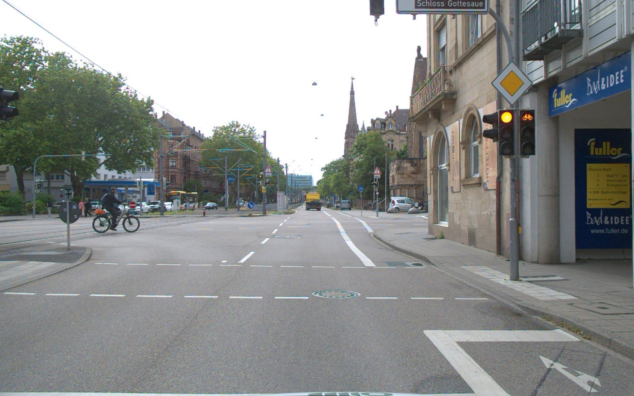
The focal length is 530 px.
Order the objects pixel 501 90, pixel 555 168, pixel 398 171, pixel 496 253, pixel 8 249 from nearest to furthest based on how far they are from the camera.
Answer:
1. pixel 501 90
2. pixel 555 168
3. pixel 496 253
4. pixel 8 249
5. pixel 398 171

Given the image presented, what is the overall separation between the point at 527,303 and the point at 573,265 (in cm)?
474

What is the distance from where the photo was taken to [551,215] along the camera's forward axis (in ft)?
39.7

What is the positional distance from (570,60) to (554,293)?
188 inches

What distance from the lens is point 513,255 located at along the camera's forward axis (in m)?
12.8

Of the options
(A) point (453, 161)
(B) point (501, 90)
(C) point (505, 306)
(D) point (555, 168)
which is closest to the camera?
(C) point (505, 306)

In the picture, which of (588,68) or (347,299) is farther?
(588,68)

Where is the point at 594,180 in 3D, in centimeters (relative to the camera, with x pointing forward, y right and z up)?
(1236, 633, 32)

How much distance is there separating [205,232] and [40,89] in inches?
2165

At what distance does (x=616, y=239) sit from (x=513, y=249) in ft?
7.48

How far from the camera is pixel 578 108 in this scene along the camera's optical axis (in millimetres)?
12328

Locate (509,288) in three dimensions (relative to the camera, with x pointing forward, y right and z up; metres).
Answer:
(9.14, 3.21, -1.53)

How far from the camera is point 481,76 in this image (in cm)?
1514

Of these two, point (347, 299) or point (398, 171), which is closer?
point (347, 299)

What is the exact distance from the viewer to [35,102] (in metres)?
66.5

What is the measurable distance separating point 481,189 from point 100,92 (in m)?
61.5

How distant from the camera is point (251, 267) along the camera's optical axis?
11.8 m

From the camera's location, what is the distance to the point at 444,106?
1794 cm

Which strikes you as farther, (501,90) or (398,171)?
(398,171)

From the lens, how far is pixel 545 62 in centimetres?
1154

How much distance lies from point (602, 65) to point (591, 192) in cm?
343

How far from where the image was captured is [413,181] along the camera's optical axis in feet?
237

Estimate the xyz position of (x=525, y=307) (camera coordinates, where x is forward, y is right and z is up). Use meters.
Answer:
(7.50, 2.86, -1.51)
